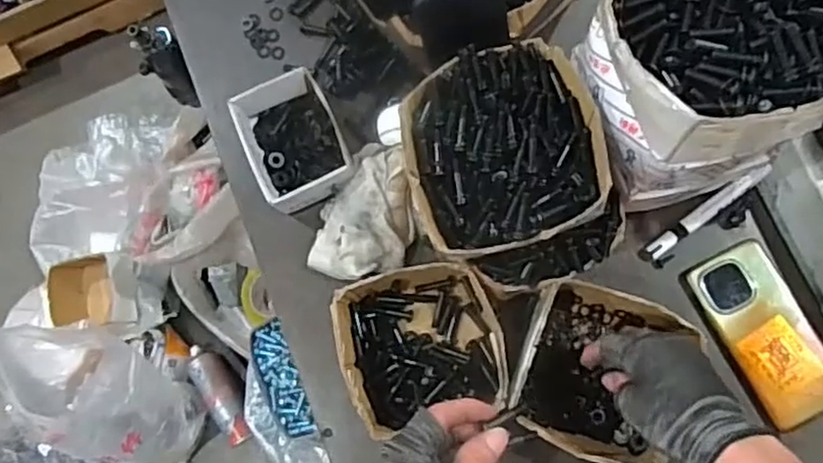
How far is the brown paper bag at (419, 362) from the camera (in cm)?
61.5
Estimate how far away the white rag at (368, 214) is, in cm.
65.1
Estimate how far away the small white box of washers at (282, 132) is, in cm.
66.2
